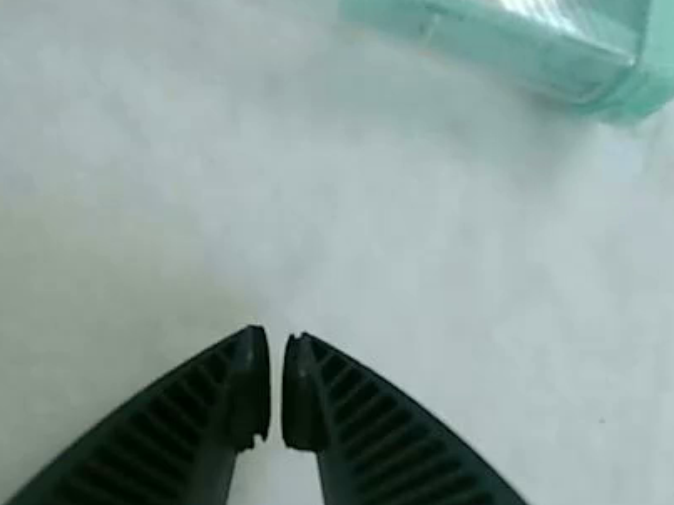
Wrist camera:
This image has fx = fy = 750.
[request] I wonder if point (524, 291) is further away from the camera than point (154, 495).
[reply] Yes.
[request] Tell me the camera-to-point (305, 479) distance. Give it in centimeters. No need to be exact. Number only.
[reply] 17
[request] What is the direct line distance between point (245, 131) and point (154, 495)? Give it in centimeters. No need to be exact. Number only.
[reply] 10
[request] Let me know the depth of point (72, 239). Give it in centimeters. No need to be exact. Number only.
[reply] 17
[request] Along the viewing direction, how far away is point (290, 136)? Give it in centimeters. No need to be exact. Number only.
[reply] 18
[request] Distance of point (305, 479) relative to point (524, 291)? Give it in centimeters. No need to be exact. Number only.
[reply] 7
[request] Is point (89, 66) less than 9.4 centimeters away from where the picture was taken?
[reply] No.
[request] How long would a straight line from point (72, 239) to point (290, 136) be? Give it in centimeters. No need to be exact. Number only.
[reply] 6
